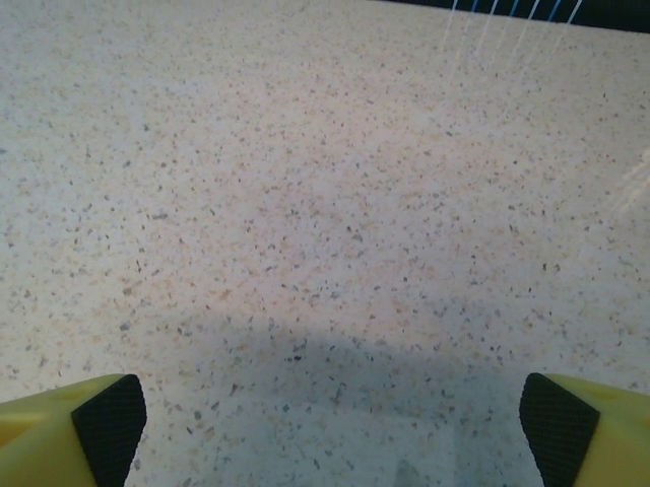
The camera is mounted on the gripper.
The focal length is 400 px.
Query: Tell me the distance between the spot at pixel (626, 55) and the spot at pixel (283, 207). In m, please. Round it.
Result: 0.33
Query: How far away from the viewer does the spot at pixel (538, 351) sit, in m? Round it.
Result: 0.17
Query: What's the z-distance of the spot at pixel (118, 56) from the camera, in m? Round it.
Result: 0.29
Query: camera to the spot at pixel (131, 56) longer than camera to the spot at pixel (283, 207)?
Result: yes
